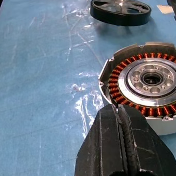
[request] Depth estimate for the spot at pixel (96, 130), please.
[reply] Around 7.7 cm
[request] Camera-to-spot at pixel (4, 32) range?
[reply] Around 34.5 cm
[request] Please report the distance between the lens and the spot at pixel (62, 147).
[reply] Around 17.7 cm
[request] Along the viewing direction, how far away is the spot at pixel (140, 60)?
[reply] Around 19.5 cm
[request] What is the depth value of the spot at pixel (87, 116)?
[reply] Around 19.4 cm
